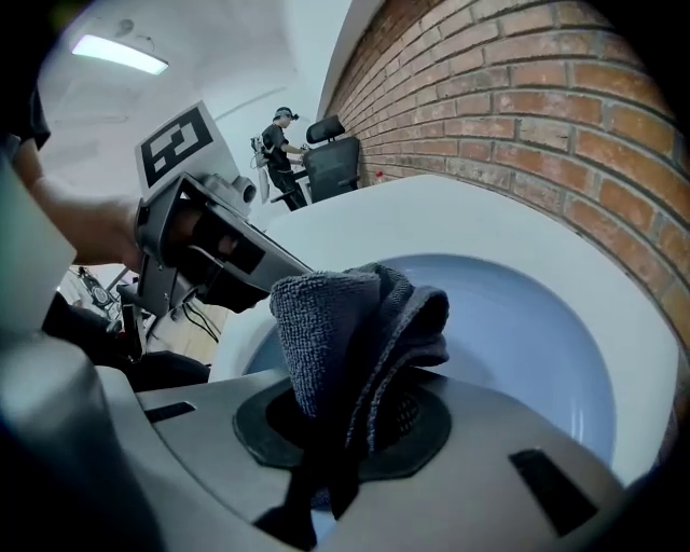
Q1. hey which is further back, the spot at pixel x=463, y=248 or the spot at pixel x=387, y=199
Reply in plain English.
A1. Looks like the spot at pixel x=387, y=199.

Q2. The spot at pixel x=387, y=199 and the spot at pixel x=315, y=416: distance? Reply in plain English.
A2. Best guess: 0.425m.

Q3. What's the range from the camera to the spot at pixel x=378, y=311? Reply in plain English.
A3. 0.078m from the camera.

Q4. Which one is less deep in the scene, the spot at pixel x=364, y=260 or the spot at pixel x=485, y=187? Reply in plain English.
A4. Should be the spot at pixel x=364, y=260.

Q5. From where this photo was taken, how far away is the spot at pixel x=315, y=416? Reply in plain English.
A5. I'd say 0.063m.

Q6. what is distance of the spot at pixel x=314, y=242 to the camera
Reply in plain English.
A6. Approximately 0.308m.

